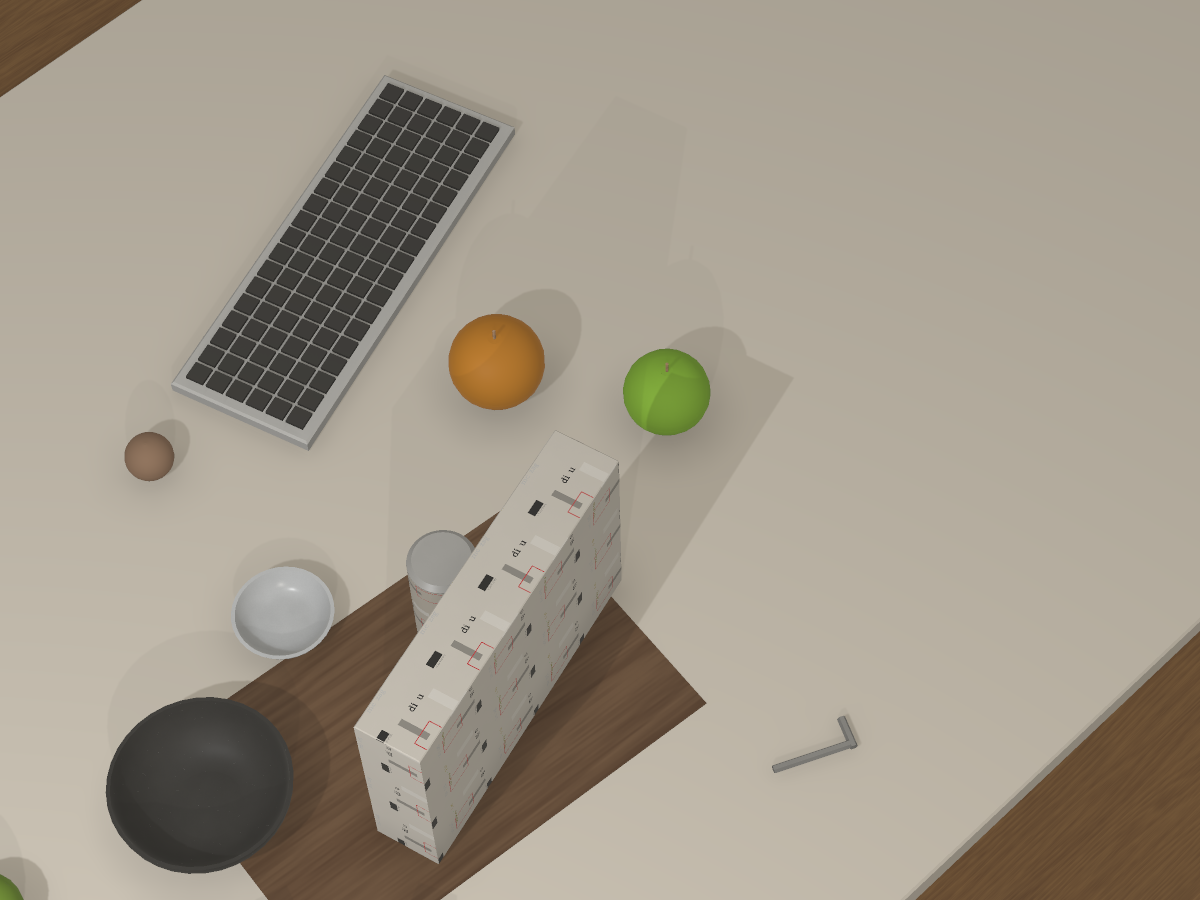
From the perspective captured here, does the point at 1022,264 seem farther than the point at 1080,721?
Yes

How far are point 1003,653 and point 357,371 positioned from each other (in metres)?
0.575

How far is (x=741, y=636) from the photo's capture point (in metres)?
2.081

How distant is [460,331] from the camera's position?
2161 mm

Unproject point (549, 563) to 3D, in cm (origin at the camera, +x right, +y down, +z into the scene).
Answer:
(-3.6, 8.1, 190.2)

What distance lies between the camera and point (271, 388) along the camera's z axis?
7.163ft

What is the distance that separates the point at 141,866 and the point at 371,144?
0.672 meters

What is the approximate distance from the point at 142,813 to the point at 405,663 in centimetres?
27.7

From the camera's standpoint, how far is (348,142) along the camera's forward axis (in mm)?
2309

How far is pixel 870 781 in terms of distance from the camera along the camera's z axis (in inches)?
79.42

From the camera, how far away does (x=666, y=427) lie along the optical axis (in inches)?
84.10

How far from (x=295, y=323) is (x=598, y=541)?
0.379 m

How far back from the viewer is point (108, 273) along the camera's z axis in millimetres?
2264

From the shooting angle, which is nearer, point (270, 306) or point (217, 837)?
point (217, 837)

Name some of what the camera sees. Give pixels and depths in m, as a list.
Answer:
- hex key [821, 752]: 2.023 m
- ball [149, 456]: 2.130 m

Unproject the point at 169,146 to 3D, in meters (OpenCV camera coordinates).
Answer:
(-0.376, -0.265, 2.331)

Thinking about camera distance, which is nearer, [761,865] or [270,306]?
[761,865]

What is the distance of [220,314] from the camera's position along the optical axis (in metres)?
2.224
